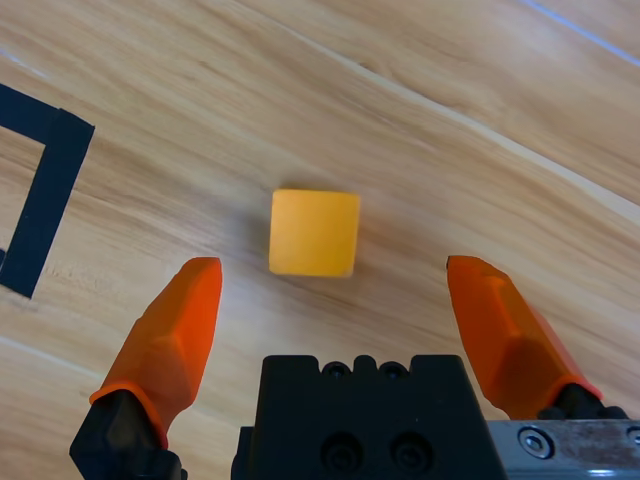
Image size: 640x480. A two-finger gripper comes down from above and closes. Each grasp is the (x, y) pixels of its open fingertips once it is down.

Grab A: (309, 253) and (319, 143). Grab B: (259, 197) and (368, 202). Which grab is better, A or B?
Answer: B

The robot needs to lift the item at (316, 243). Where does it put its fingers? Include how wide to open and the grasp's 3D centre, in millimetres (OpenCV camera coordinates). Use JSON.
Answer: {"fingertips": [[252, 227], [371, 229]], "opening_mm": 63, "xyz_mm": [-4, -10, 209]}

